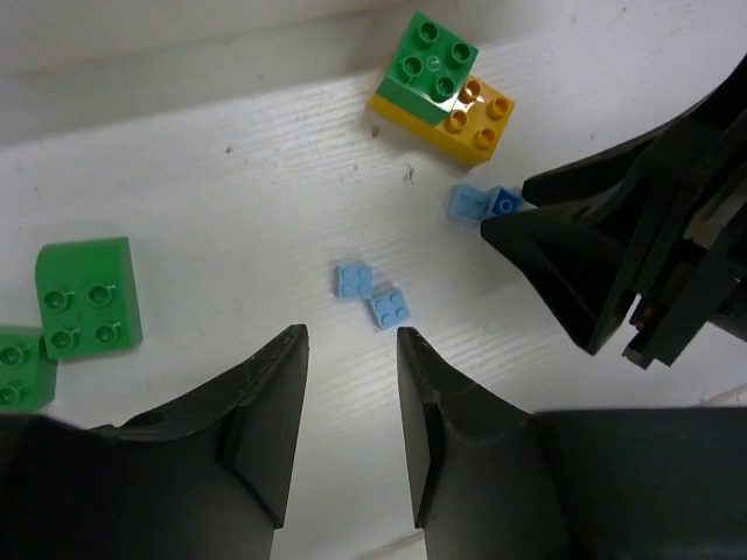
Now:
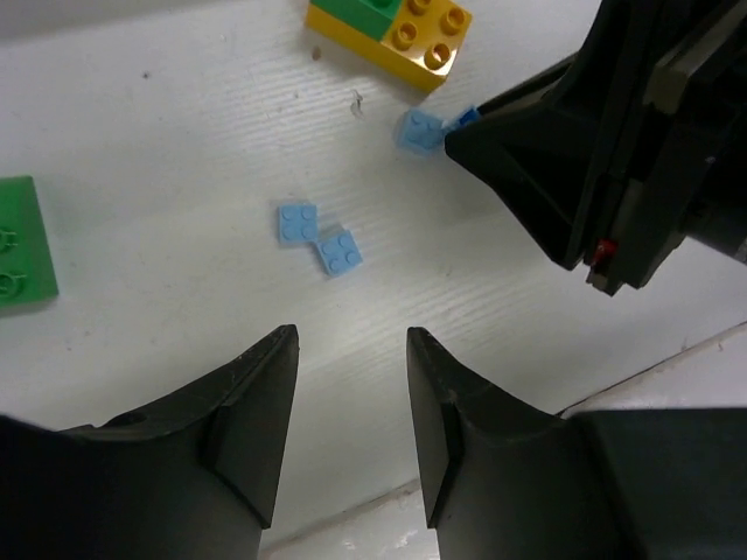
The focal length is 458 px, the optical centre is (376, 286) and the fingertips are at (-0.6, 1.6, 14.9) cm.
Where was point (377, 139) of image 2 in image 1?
[426, 207]
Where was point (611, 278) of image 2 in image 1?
[645, 354]
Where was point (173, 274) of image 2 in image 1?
[242, 324]
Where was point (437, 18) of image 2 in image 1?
[484, 106]
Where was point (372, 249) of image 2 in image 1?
[418, 304]
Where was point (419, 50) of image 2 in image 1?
[468, 134]
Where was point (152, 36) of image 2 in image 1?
[235, 117]
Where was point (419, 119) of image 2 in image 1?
[467, 193]
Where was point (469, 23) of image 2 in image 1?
[512, 110]
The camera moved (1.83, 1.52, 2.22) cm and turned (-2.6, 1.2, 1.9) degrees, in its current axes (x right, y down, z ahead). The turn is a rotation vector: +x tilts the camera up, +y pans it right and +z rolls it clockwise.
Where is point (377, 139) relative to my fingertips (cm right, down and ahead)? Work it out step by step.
Match in image 1: (426, 207)
Lens distortion: small
Corrected for the turn = (426, 207) rotated by (2.6, -1.2, -1.9) degrees = (414, 184)
Disparity in y = 184 - 139 = 45 px
Pixels from centre = 184 - 286 = -102 px
Depth = (focal length × move down - pixels from centre × move ahead) / disparity = (458 × 1.52 - (-102) × 2.22) / 45 = (696.16 - (-226.44)) / 45 = 922.6 / 45 = 20.5 cm
Right of the camera = (x - centre x) × depth / focal length = (377 - 376) × 20.5 / 458 = 0.0 cm
Down from the camera = (y - centre y) × depth / focal length = (139 - 286) × 20.5 / 458 = -6.6 cm
Offset = (right, down, depth) - fingertips = (0.0, -6.6, 20.5) - (-0.6, 1.6, 14.9) = (0.6, -8.2, 5.6) cm
If I closed now, would that point be between the fingertips? no
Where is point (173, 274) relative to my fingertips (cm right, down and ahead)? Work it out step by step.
Match in image 1: (242, 324)
Lens distortion: small
Corrected for the turn = (242, 324) rotated by (2.6, -1.2, -1.9) degrees = (233, 308)
Disparity in x = 233 - 173 = 60 px
Pixels from centre = 233 - 376 = -143 px
Depth = (focal length × move right - pixels from centre × move ahead) / disparity = (458 × 1.83 - (-143) × 2.22) / 60 = (838.14 - (-317.46)) / 60 = 1155.6 / 60 = 19.3 cm
Right of the camera = (x - centre x) × depth / focal length = (173 - 376) × 19.3 / 458 = -8.6 cm
Down from the camera = (y - centre y) × depth / focal length = (274 - 286) × 19.3 / 458 = -0.5 cm
Offset = (right, down, depth) - fingertips = (-8.6, -0.5, 19.3) - (-0.6, 1.6, 14.9) = (-8.0, -2.1, 4.4) cm
If I closed now, would that point be between the fingertips? no
